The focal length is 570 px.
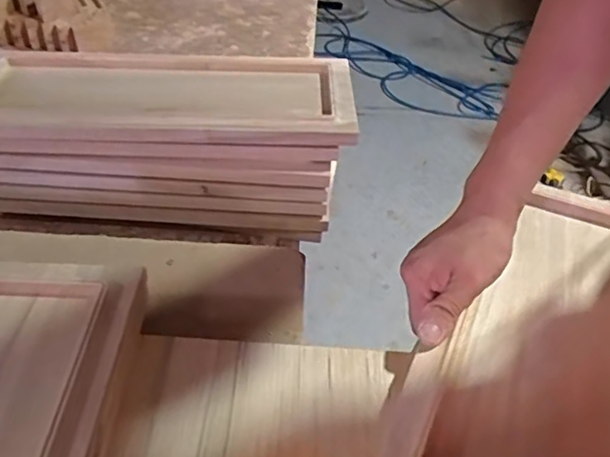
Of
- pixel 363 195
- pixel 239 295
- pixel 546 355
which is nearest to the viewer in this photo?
pixel 546 355

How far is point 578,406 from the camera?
415 mm

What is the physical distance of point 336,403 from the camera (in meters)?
0.42

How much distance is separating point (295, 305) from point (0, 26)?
0.85 metres

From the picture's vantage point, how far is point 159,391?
0.41 meters

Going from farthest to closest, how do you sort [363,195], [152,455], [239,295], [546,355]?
[363,195], [239,295], [546,355], [152,455]

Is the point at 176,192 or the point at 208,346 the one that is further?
the point at 176,192

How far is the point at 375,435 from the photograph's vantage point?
0.40 meters

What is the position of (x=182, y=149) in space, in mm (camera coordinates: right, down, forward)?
(-137, -89, 631)

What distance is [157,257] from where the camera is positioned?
1.803 ft

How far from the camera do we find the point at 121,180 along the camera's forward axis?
0.65 metres

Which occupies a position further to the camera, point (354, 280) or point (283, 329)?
point (354, 280)

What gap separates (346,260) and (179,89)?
123.3 centimetres

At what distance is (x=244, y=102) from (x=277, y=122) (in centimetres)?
6.5

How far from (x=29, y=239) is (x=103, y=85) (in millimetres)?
228

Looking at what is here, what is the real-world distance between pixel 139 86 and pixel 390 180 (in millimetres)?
1627

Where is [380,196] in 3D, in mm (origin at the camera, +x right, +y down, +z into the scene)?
(280, -120, 2134)

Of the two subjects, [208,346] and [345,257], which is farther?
[345,257]

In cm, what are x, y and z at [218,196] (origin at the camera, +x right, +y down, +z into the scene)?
(-10.2, -3.7, 66.2)

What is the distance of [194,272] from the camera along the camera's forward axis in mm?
541

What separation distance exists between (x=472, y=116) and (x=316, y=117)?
7.281 feet

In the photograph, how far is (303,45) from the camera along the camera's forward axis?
117.4 cm

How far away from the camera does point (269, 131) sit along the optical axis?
637 millimetres
